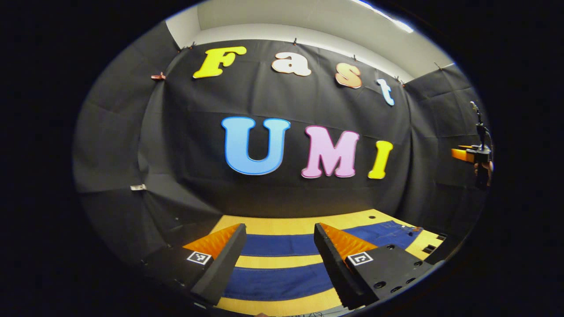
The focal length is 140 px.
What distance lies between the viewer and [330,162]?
2.290 feet

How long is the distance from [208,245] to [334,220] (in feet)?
2.638

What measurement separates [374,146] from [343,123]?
27.5cm

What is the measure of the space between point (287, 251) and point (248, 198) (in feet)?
1.162

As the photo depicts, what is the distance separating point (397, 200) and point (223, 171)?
1.270 meters

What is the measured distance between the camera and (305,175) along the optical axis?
26.94 inches

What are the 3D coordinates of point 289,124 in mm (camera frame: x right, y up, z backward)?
(22, 200, -657)

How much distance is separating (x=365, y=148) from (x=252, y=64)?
838 mm

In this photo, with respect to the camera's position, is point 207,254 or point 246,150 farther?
point 246,150

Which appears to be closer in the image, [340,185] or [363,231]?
[363,231]

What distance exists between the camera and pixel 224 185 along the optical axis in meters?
0.649

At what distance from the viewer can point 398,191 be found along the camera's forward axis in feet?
2.775

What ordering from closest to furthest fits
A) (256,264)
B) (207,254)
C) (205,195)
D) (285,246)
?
(207,254) → (256,264) → (285,246) → (205,195)

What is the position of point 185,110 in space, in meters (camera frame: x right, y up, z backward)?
(-0.494, 0.290, -0.540)

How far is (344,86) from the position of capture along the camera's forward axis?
2.243 ft

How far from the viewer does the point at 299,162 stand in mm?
684

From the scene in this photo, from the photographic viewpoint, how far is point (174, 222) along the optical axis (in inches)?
20.64

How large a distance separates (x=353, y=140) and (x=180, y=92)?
995 mm

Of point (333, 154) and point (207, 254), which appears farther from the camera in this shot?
point (333, 154)

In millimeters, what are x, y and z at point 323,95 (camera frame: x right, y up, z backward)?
(205, 401, -673)

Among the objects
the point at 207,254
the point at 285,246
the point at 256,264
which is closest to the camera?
the point at 207,254

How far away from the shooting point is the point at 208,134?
0.583m

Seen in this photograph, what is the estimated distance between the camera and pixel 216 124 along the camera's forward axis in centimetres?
58.6
